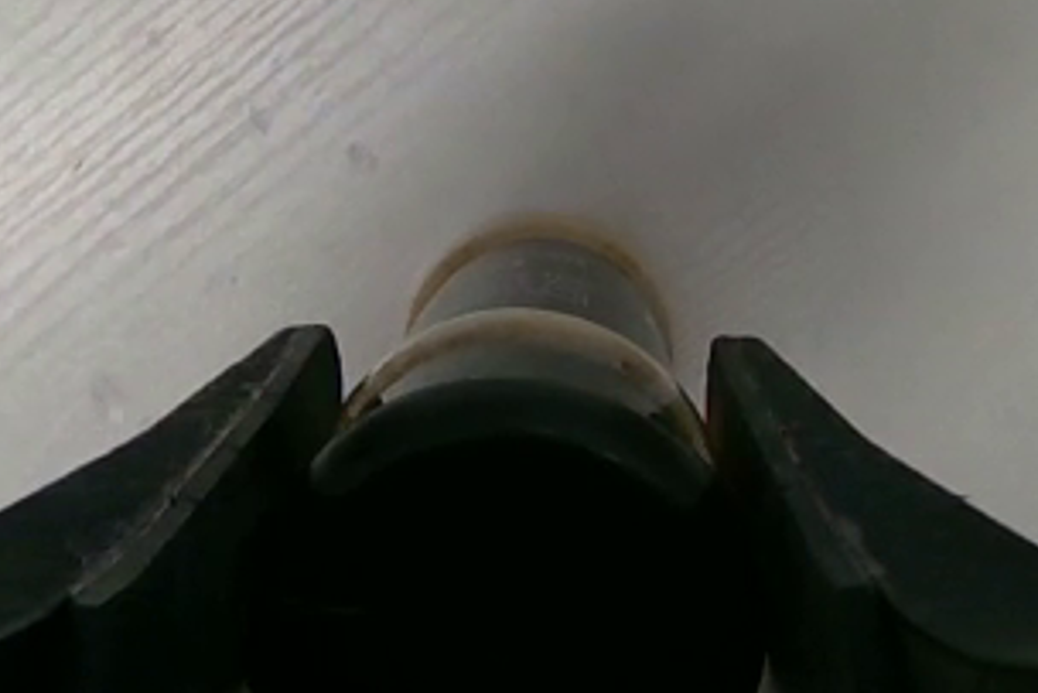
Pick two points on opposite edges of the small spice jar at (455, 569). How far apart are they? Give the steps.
Actual size ≈ 3.8 cm
Opposite edges: (250, 628), (719, 494)
Apparent size = √((719 − 250)² + (628 − 494)²) = 488 px
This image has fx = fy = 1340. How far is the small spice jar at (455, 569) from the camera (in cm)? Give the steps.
Distance = focal length × actual size / apparent size = 1340 × 3.8 / 488 = 10.4 cm
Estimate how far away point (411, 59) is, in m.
0.199
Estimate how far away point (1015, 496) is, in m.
0.215
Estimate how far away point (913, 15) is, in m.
0.204
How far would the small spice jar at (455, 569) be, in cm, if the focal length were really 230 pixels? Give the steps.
Distance = focal length × actual size / apparent size = 230 × 3.8 / 488 = 1.8 cm
